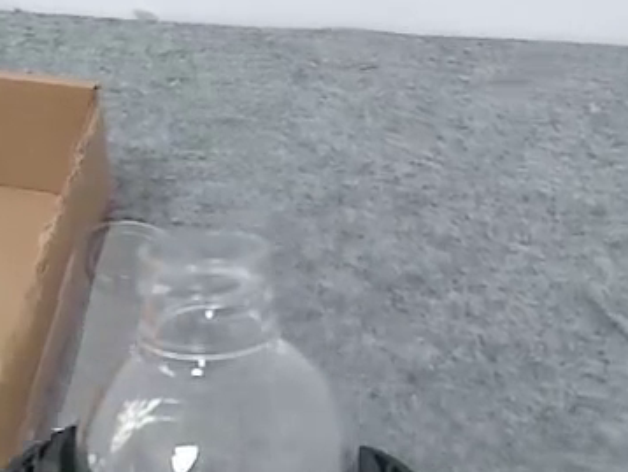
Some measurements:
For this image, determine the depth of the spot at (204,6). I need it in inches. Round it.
18 inches
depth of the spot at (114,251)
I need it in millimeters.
270 millimeters
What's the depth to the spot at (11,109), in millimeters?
300 millimeters
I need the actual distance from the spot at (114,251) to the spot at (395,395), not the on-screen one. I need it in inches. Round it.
4 inches
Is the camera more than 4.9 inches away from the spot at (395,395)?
yes
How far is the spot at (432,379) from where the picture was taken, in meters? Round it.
0.28 meters
